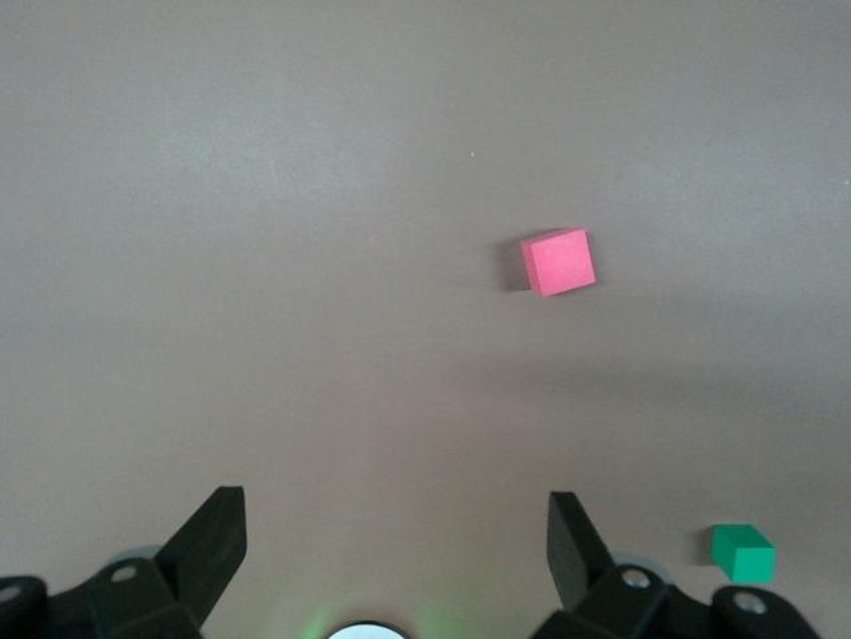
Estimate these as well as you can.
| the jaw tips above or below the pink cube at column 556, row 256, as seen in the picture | below |
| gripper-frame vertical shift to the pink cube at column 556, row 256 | up by 10.1 centimeters |
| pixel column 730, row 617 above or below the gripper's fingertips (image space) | below |
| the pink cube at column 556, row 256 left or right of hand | right |
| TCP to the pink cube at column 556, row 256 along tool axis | 39.7 centimeters |
